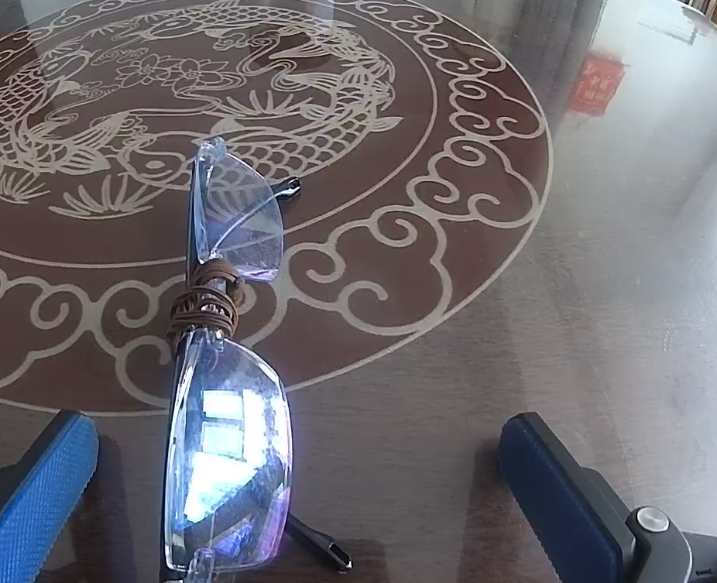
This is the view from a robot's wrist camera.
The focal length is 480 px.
Question: Farther one, point (x=222, y=102) or point (x=666, y=401)?
Answer: point (x=222, y=102)

Question: how far away is the round table at (x=635, y=226) from the camera in this shot
Answer: 7.0 inches

Question: Depth to point (x=357, y=392), please.
Answer: 4.9 inches

Question: Next: point (x=683, y=128) or point (x=286, y=468), which is closer to the camera?
Answer: point (x=286, y=468)

Question: With point (x=461, y=470) as zero, what's the depth of point (x=655, y=234)?
Answer: 2.4 inches

Question: In three-dimensional space, how far apart are point (x=461, y=470) and the round table at (x=635, y=226)?
Answer: 5.2 inches

